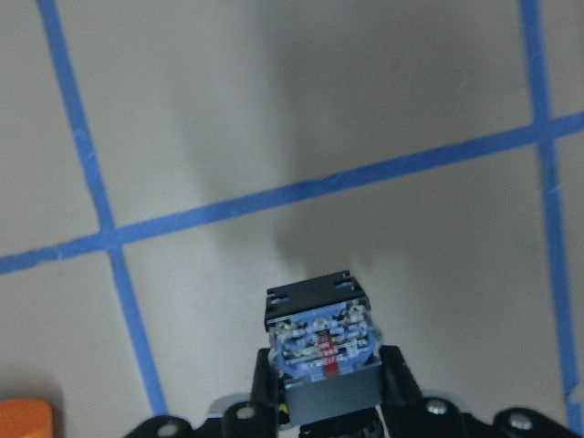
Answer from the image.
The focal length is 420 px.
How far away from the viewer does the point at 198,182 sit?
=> Approximately 23.3cm.
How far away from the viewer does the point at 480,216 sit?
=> Approximately 23.4cm.
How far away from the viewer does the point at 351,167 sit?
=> Approximately 23.1cm.
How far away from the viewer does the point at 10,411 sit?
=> Approximately 24.2cm.
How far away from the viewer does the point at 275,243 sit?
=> Approximately 23.8cm.
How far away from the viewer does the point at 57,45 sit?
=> Approximately 22.3cm.
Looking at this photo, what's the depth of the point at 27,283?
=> Approximately 24.5cm.
